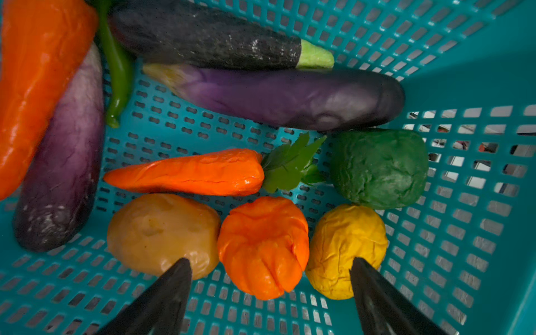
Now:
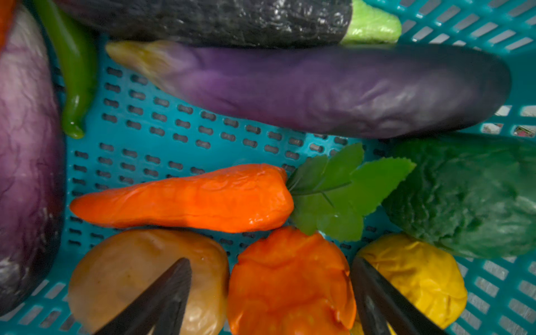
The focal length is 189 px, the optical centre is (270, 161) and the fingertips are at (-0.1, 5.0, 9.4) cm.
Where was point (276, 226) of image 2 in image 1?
[253, 191]
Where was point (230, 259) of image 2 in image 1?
[222, 217]
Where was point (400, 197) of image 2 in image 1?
[336, 169]
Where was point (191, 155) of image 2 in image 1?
[194, 143]
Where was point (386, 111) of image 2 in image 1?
[320, 109]
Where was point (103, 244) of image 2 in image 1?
[128, 201]
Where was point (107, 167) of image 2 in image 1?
[131, 150]
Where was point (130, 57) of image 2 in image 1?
[158, 73]
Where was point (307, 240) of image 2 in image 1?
[281, 202]
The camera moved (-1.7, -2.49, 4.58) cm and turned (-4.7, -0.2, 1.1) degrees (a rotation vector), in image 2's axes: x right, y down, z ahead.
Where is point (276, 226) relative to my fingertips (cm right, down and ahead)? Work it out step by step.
Same point in image 1: (253, 191)
Lens distortion: small
Corrected for the turn = (253, 191) rotated by (4.7, 0.2, -1.1) degrees = (254, 176)
Disparity in y = 176 − 226 = -50 px
Pixels from centre = 176 − 161 = 15 px
Depth = (focal length × move down − pixels from centre × move ahead) ÷ disparity = (189 × (-2.49) − 15 × 4.58) ÷ (-50) = (-470.61 − 68.7) ÷ (-50) = -539.31 ÷ (-50) = 10.8 cm
Right of the camera ≈ 0.3 cm
Down from the camera ≈ 3.5 cm
Offset = (right, down, depth) − fingertips = (0.3, 3.5, 10.8) − (-0.1, 5.0, 9.4) = (0.4, -1.5, 1.4) cm
Would the fingertips close on that exact spot? no
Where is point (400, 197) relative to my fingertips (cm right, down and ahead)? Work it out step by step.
Same point in image 1: (336, 169)
Lens distortion: small
Corrected for the turn = (336, 169) rotated by (4.7, 0.2, -1.1) degrees = (337, 152)
Disparity in x = 337 − 400 = -63 px
Pixels from centre = 337 − 270 = 67 px
Depth = (focal length × move right − pixels from centre × move ahead) ÷ disparity = (189 × (-1.7) − 67 × 4.58) ÷ (-63) = (-321.3 − 306.86) ÷ (-63) = -628.16 ÷ (-63) = 10.0 cm
Right of the camera = (x − centre x) × depth ÷ focal length = (400 − 270) × 10.0 ÷ 189 = 6.9 cm
Down from the camera = (y − centre y) × depth ÷ focal length = (197 − 161) × 10.0 ÷ 189 = 1.9 cm
Offset = (right, down, depth) − fingertips = (6.9, 1.9, 10.0) − (-0.1, 5.0, 9.4) = (7.0, -3.1, 0.6) cm
Would the fingertips close on that exact spot? no
